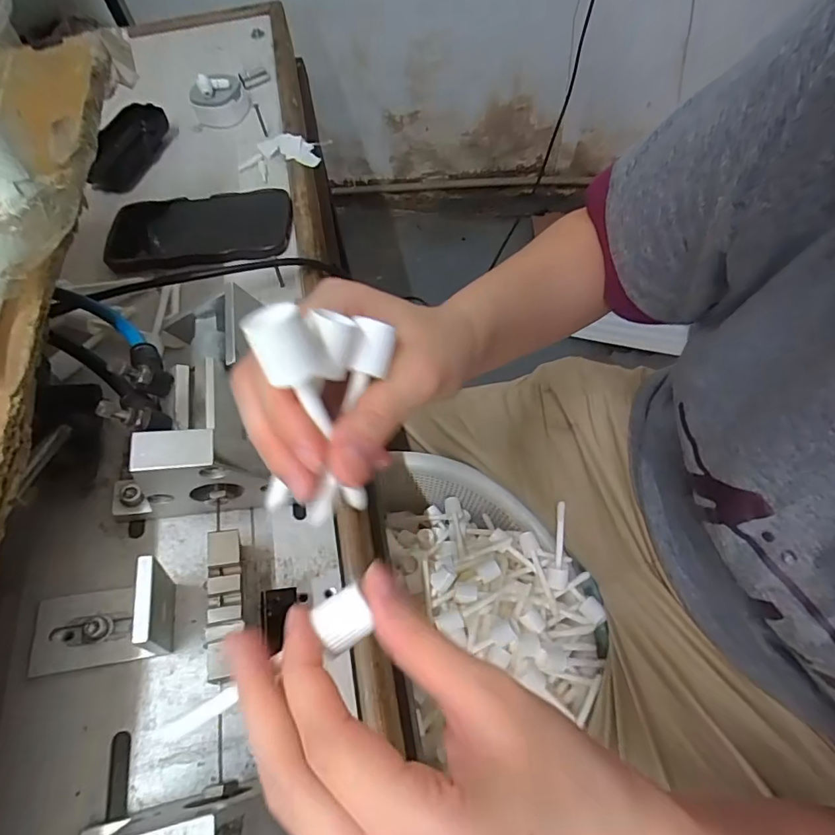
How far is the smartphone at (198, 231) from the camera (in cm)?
45.1
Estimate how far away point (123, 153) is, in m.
0.50
